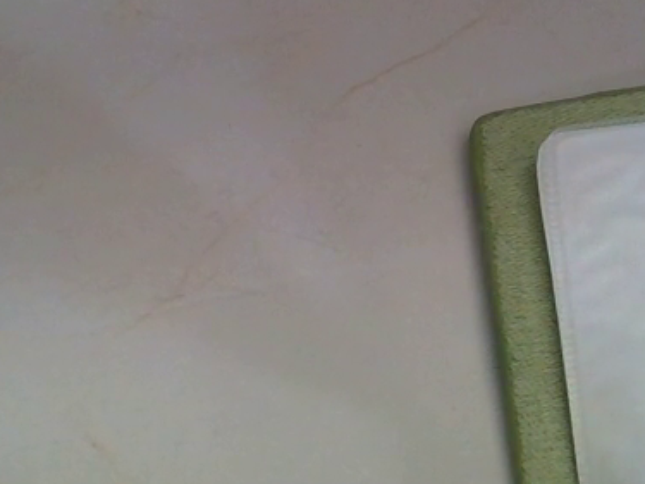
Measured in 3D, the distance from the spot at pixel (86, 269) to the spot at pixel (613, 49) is 8.9 cm.
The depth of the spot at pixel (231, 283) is 10.2 cm.
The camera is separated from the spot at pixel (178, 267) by 10.2 cm.
